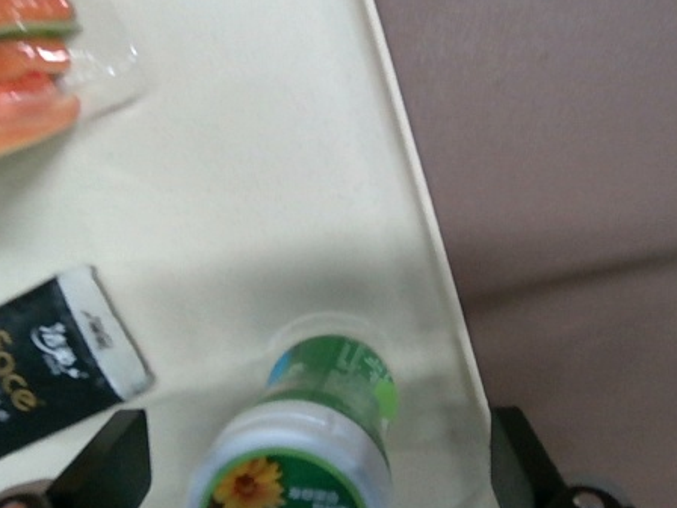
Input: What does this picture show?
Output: A green container with a white lid, a dark packet with a white end and a clear-wrapped orange item rest on an off-white surface, with black gripper fingers at the bottom edge.
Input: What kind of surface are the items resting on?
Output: They are resting on a smooth, off-white surface with a straight edge.
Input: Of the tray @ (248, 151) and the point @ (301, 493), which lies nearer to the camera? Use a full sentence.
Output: From the camera's viewpoint, the closer of the tray @ (248, 151) and the point @ (301, 493) is the point @ (301, 493).
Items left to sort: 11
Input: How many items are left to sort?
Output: There are 11 items left to sort.
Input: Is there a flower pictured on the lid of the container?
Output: Yes, there is a yellow-orange flower on the lid.
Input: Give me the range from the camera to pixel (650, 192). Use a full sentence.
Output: Pixel (650, 192) lies at roughly 20.5 centimeters from the camera.
